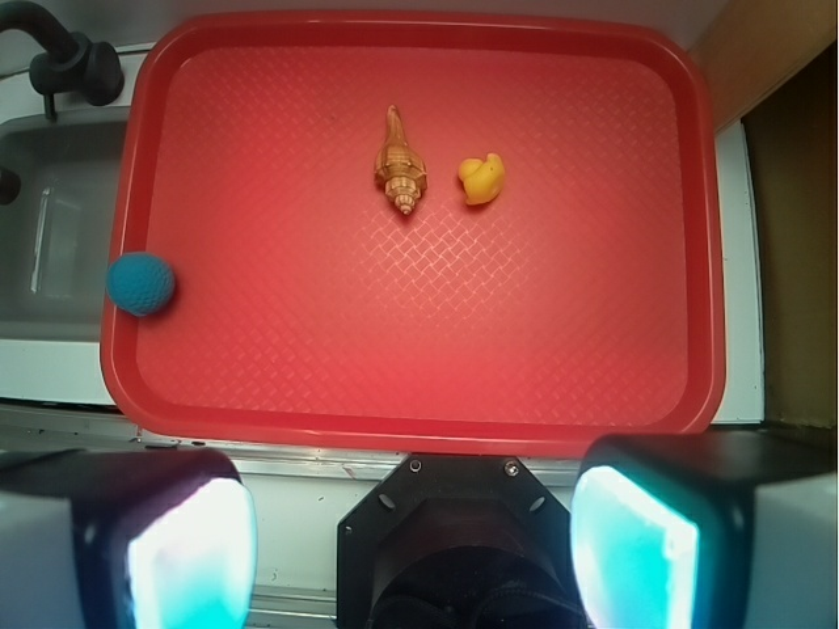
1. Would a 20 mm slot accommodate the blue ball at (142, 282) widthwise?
no
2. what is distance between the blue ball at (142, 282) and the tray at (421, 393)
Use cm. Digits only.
21.0
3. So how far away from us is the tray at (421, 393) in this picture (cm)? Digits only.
30.9
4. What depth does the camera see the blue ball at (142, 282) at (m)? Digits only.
0.294
